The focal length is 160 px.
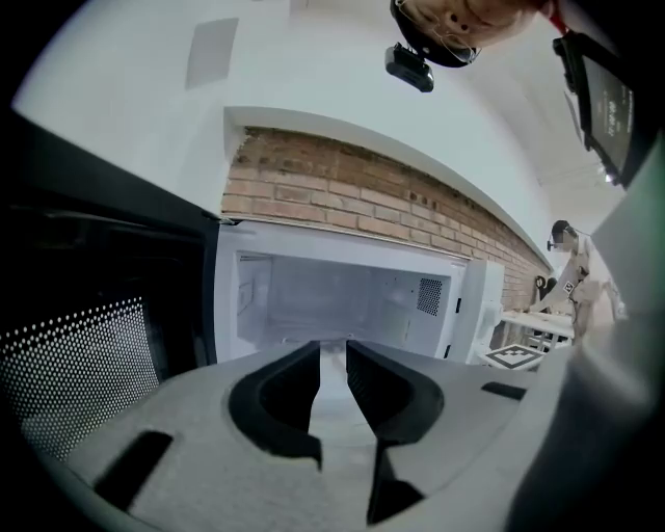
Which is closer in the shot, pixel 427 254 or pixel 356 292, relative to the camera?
pixel 427 254

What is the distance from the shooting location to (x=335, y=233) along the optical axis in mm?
157

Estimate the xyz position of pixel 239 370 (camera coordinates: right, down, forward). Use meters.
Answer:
(-0.046, 0.052, 0.062)

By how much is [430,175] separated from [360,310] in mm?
659

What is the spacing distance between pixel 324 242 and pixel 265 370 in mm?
120

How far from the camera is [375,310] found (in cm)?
40.5

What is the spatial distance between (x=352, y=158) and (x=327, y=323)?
1.981 ft

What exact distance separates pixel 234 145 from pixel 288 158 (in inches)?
7.99

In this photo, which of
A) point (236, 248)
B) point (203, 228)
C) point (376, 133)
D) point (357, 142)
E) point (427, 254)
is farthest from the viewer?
point (357, 142)

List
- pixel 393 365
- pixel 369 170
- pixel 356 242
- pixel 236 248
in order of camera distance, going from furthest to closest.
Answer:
1. pixel 369 170
2. pixel 356 242
3. pixel 236 248
4. pixel 393 365

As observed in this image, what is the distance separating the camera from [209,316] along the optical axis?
0.115 m

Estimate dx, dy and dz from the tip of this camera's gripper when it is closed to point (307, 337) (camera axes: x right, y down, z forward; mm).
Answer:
(-68, 117, 241)

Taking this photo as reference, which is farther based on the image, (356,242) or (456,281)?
(456,281)

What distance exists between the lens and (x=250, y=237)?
0.139 metres

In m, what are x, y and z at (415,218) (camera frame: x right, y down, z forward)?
(0.355, -0.204, 0.611)

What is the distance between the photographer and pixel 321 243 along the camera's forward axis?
0.154 meters

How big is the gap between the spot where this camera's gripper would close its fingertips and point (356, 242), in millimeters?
96

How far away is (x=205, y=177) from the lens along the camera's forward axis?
33.1 cm

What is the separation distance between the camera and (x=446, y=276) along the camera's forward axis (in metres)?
0.205

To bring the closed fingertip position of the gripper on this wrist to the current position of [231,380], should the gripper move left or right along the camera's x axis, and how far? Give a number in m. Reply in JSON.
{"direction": "left", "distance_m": 0.053}

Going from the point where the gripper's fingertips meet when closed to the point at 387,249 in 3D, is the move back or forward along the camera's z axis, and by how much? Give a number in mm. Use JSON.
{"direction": "forward", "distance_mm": 60}

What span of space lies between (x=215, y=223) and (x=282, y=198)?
421 millimetres

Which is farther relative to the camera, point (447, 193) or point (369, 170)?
point (447, 193)

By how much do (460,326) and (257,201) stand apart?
61.1 cm

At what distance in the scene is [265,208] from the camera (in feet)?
1.553

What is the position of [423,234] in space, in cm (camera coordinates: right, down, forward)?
(40.0, -14.0, 62.4)

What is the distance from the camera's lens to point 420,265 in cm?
18.2
